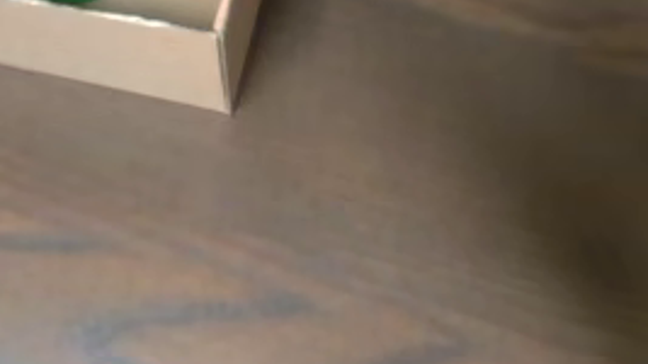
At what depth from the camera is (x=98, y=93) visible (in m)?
0.423

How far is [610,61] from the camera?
45.1cm

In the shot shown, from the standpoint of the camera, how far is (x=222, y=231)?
1.345 ft

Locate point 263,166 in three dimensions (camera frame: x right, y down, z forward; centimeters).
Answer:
(-3.2, -0.9, 42.0)

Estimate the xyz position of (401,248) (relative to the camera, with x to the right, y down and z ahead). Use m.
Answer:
(0.041, 0.035, 0.414)

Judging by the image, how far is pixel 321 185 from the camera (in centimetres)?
42.0

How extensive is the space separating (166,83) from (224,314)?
4.69 inches

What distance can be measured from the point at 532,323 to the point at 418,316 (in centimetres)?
6.0

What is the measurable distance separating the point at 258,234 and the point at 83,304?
3.69 inches

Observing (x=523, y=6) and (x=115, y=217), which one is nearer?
(x=115, y=217)

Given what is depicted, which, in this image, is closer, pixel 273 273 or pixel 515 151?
pixel 273 273

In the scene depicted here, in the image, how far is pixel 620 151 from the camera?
0.437 m

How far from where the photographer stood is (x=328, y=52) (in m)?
0.441

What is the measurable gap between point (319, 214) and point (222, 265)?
0.057m

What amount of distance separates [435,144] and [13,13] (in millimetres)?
221

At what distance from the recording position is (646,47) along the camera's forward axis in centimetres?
45.6

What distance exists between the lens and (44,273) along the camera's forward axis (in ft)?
1.306

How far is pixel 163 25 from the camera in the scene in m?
0.325

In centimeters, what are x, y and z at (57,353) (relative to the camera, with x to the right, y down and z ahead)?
(-13.1, 8.4, 38.9)

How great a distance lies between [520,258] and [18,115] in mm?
276

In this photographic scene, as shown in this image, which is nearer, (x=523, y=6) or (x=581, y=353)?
(x=581, y=353)
